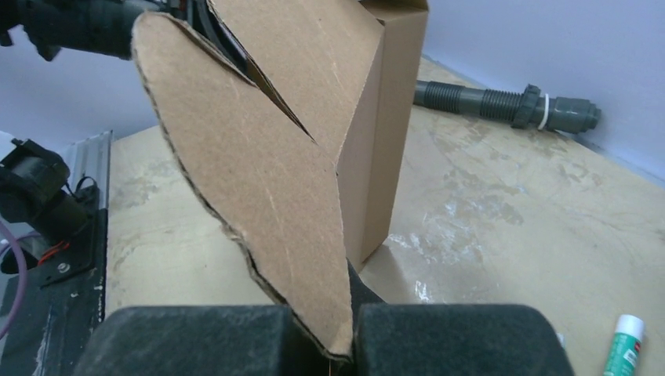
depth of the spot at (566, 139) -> About 0.522 m.
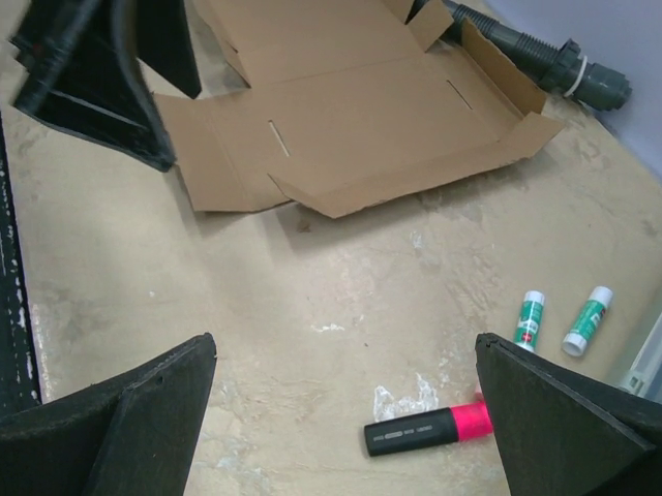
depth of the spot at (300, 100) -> About 0.561 m.
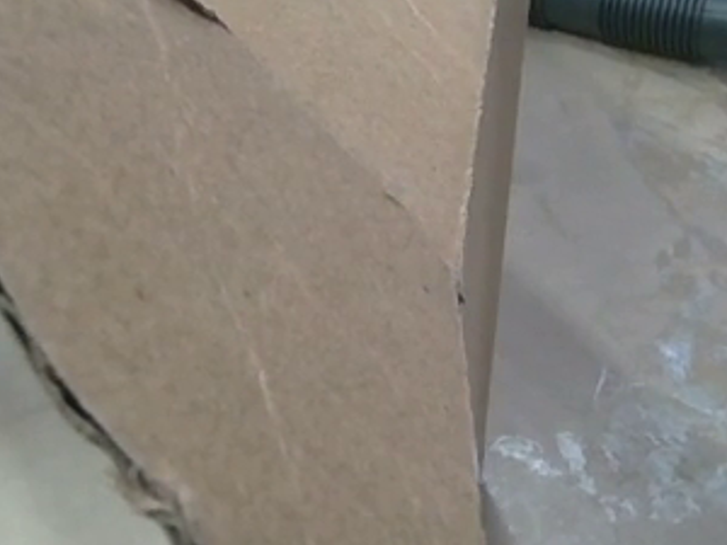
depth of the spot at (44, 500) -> About 0.471 m.
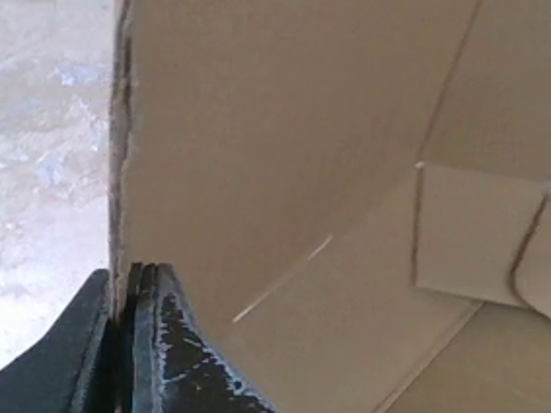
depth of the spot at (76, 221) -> About 0.381 m.
